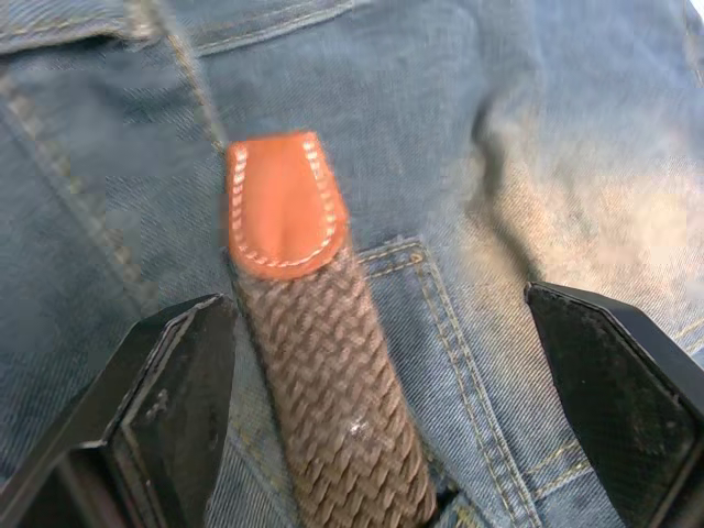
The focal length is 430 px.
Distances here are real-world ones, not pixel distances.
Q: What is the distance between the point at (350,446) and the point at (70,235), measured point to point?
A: 0.090m or so.
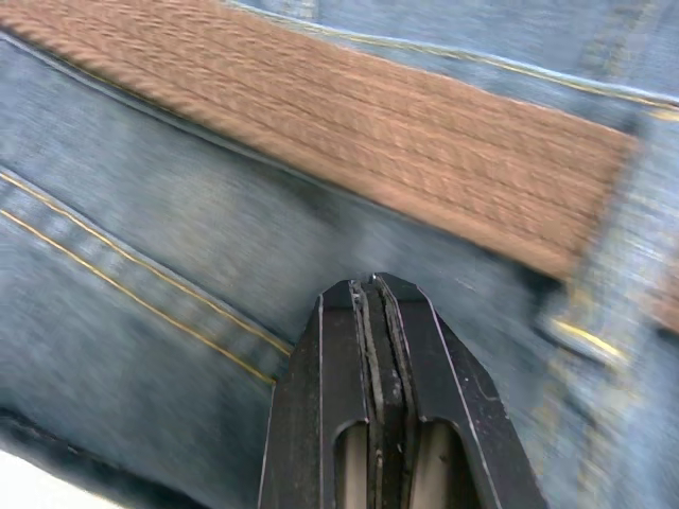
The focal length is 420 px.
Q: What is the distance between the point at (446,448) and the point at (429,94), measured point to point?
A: 0.083m or so.
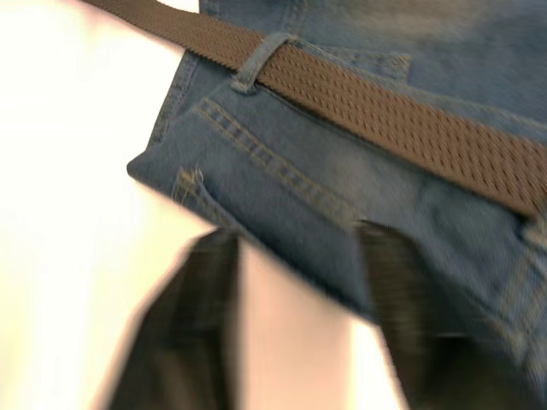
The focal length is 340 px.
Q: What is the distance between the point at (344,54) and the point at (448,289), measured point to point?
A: 0.154m or so.
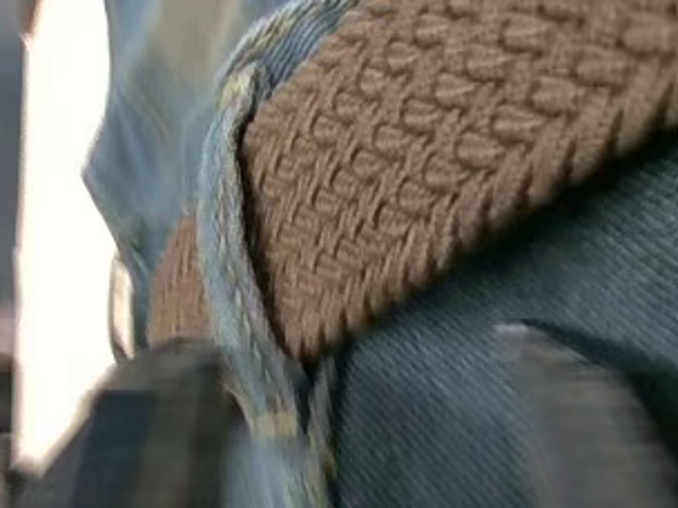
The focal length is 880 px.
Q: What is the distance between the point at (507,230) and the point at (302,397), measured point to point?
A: 0.037m or so.
